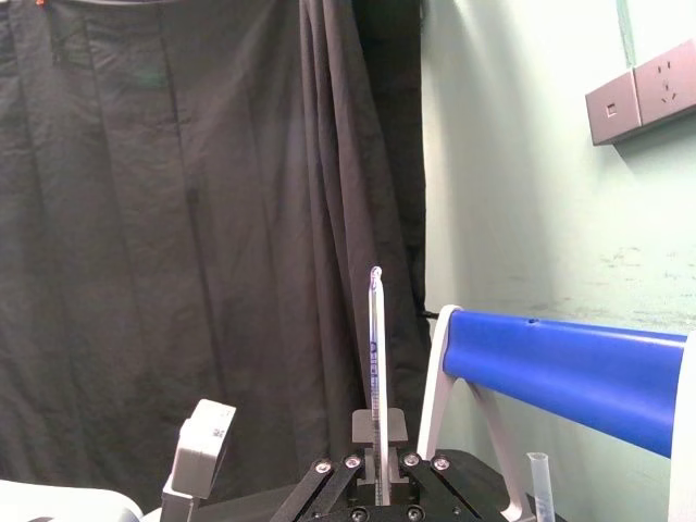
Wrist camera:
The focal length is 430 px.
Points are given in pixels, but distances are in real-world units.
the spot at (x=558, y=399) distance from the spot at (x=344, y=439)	736 millimetres.
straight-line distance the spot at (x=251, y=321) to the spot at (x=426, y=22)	976 millimetres.
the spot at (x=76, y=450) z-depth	1098 millimetres.
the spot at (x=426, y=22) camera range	1219 millimetres.
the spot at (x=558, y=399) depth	320 millimetres.
